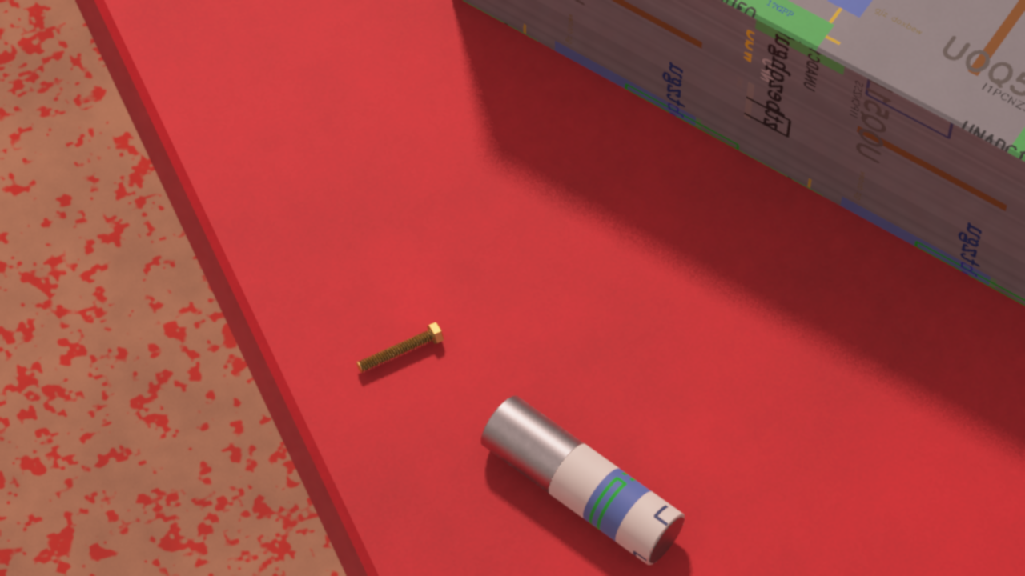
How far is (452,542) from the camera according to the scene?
80.4cm

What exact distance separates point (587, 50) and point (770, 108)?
2.16 inches

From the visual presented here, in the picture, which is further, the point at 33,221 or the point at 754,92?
the point at 33,221

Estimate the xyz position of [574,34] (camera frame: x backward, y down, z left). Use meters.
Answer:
(-0.866, -0.063, -0.016)

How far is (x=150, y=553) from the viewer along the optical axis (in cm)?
183.9

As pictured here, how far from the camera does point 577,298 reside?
84.0 cm

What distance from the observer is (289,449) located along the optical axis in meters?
0.844

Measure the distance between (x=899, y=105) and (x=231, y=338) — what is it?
113.1 cm

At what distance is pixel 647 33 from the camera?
0.847m

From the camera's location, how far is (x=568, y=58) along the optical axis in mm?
876

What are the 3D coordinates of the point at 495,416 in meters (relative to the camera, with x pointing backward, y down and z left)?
(-0.806, 0.030, 0.004)

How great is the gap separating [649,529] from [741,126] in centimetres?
11.6

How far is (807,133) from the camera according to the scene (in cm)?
83.8

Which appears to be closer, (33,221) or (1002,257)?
(1002,257)

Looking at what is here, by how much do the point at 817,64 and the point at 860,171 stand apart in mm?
36

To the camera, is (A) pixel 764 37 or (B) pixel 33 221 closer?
(A) pixel 764 37

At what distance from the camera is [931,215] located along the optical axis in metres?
0.834

